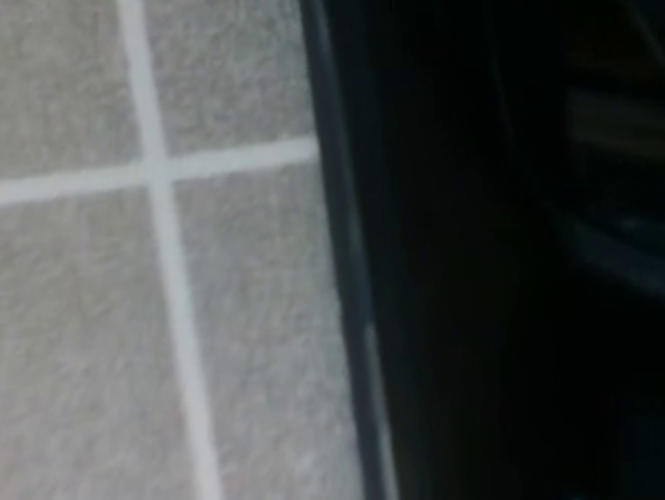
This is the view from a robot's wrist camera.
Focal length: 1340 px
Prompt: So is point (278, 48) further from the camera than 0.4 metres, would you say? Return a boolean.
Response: False

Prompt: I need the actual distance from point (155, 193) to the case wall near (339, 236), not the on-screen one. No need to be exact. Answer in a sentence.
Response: The case wall near (339, 236) lies at a distance from point (155, 193) of about 0.02 metres.

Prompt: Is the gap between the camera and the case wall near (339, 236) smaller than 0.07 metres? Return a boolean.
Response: False

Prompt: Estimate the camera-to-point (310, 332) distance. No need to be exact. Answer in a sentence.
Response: Measured from the camera, point (310, 332) is 0.16 metres away.

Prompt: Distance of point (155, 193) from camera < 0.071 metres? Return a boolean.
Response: False

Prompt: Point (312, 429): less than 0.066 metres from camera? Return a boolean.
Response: False

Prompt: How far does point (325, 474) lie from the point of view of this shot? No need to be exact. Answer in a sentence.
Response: The camera is separated from point (325, 474) by 0.17 metres.

